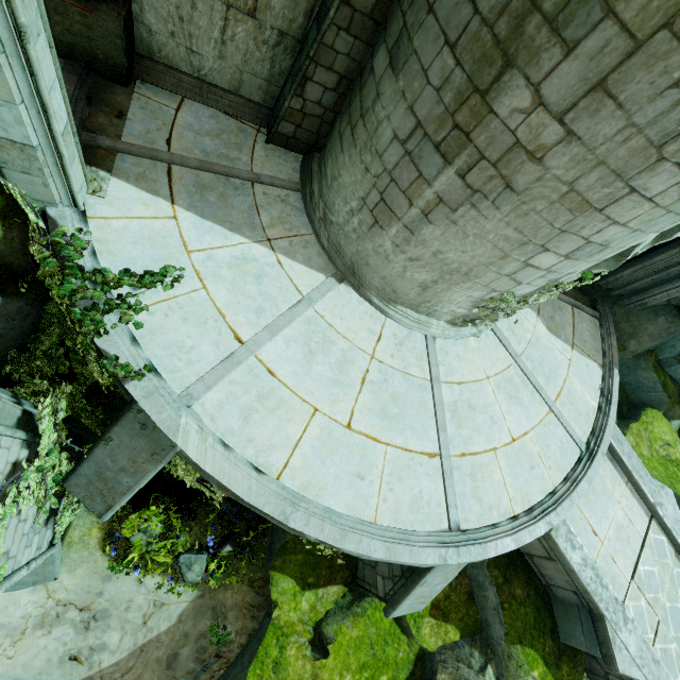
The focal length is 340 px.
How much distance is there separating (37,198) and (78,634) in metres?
8.09

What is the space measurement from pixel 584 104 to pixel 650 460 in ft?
37.0

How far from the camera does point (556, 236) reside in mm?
4746

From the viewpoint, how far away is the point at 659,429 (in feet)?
34.6

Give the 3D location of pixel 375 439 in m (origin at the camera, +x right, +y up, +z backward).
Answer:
(0.62, -1.73, -5.92)

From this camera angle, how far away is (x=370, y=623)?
23.7 feet

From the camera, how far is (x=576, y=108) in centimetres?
351

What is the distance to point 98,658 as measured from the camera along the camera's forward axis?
6855 millimetres

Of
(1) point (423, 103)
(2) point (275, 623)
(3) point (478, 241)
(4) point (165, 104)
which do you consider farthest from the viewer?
(2) point (275, 623)

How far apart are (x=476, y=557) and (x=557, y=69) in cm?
685

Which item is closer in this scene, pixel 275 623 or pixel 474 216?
pixel 474 216

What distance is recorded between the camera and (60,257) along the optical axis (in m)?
4.55

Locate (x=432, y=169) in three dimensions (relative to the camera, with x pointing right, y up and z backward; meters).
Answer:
(1.30, 2.38, -4.74)

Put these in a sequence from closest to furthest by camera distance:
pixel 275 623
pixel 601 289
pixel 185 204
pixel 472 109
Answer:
pixel 472 109 < pixel 185 204 < pixel 275 623 < pixel 601 289

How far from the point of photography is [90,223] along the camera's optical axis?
504 cm

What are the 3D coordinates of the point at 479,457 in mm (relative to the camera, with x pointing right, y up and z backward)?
(2793, -2347, -6797)

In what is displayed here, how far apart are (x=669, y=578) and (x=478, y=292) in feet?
28.9

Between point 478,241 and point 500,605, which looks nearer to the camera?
point 478,241

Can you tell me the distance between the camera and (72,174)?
442cm

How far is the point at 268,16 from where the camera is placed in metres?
5.69

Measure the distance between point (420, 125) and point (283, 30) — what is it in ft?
11.3

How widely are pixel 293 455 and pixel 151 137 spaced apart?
5951 mm

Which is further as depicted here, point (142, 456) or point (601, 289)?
point (601, 289)
